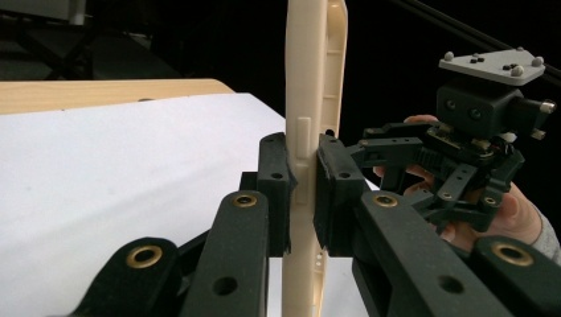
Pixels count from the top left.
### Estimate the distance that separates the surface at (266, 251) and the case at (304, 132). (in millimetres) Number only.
46

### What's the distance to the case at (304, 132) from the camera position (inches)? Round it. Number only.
4

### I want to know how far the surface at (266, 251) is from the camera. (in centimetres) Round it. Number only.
6

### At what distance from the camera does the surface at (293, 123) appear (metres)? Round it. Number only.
0.10

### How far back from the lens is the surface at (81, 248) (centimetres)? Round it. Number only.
23

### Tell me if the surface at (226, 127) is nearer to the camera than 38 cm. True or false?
false

